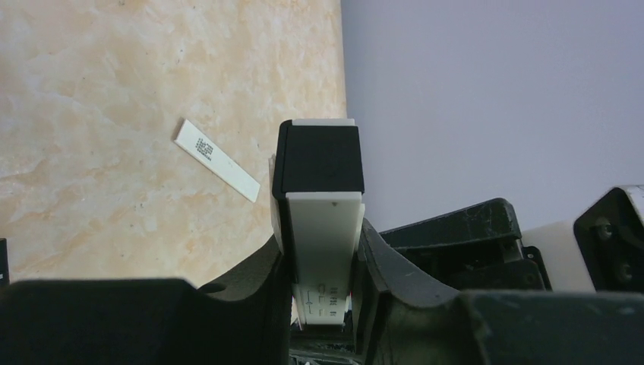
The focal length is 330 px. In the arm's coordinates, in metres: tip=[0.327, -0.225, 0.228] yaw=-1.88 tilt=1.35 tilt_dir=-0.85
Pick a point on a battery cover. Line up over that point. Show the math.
Battery cover: pixel (216, 160)
Going straight down, the gripper lands at: (58, 223)
Error right in the picture ≈ 0.149 m
Error up in the picture ≈ 0.073 m
Picture right, in the arm's axes = (cos(yaw), sin(yaw)) = (cos(-1.88), sin(-1.88)) = (-0.304, -0.953)
Picture up, in the arm's axes = (-sin(yaw), cos(yaw)) = (0.953, -0.304)
Move = error right × picture right + error up × picture up = 0.149 × (-0.304, -0.953) + 0.073 × (0.953, -0.304) = (0.024, -0.164) m
New position = tip + move = (0.327, -0.225) + (0.024, -0.164) = (0.351, -0.389) m
Distance to move = √(0.024² + (-0.164)²) = 0.166 m
Lined up before moving (within 0.02 m)? 0.166 ≥ 0.02, so no
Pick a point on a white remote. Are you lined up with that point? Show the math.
White remote: pixel (319, 163)
Going straight down, the gripper lands at: (58, 223)
Error right in the picture ≈ -0.062 m (as if seen from straight overhead; perspective puts the point's pixel right of the landing spot)
Error up in the picture ≈ 0.016 m
Picture right, in the arm's axes = (cos(yaw), sin(yaw)) = (cos(-1.88), sin(-1.88)) = (-0.304, -0.953)
Picture up, in the arm's axes = (-sin(yaw), cos(yaw)) = (0.953, -0.304)
Move = error right × picture right + error up × picture up = -0.062 × (-0.304, -0.953) + 0.016 × (0.953, -0.304) = (0.034, 0.054) m
New position = tip + move = (0.327, -0.225) + (0.034, 0.054) = (0.361, -0.171) m
Distance to move = √(0.034² + 0.054²) = 0.064 m
Lined up (within 0.02 m)? 0.064 ≥ 0.02, so no
